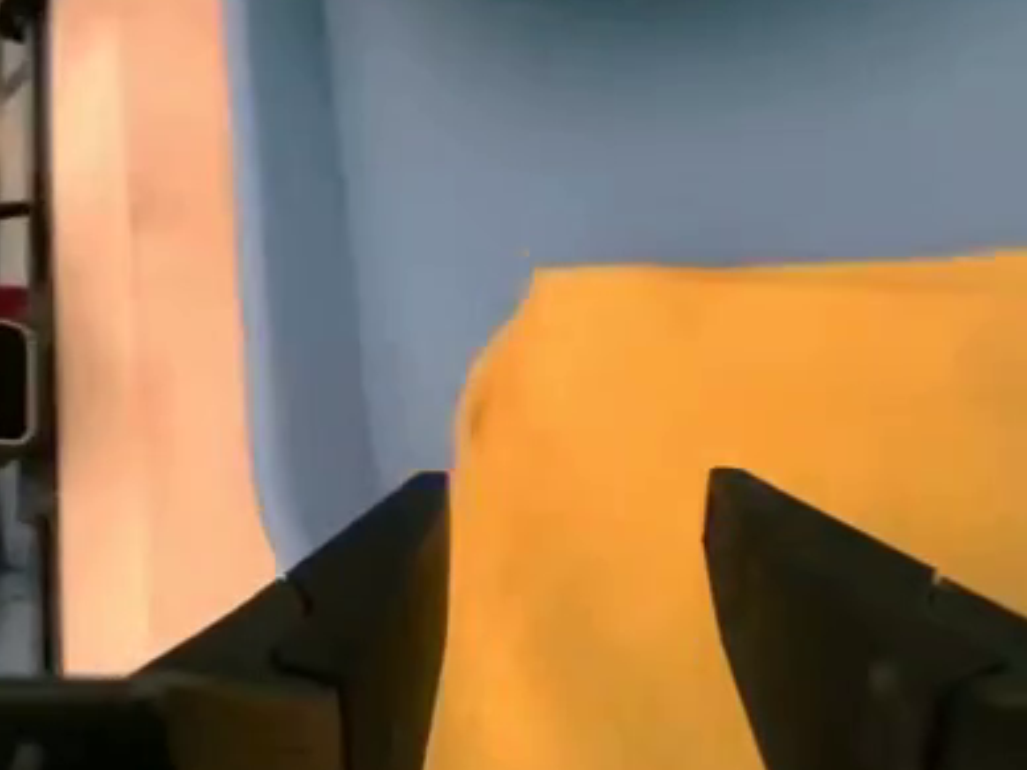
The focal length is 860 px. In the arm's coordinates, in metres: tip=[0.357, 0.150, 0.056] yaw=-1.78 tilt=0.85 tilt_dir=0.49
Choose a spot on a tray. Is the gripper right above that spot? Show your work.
Tray: at (1007, 59)
Going straight down, the gripper lands at: (727, 521)
Gap right in the picture ≈ 0.052 m
Gap up in the picture ≈ 0.072 m
Picture right, in the arm's axes = (cos(yaw), sin(yaw)) = (cos(-1.78), sin(-1.78)) = (-0.208, -0.978)
Picture up, in the arm's axes = (-sin(yaw), cos(yaw)) = (0.978, -0.208)
Move = gap right × picture right + gap up × picture up = 0.052 × (-0.208, -0.978) + 0.072 × (0.978, -0.208) = (0.060, -0.066) m
Target = tip + move = (0.357, 0.150) + (0.060, -0.066) = (0.417, 0.084) m
Distance to move = √(0.060² + (-0.066)²) = 0.089 m
Lined up (within 0.02 m)? 0.089 ≥ 0.02, so no
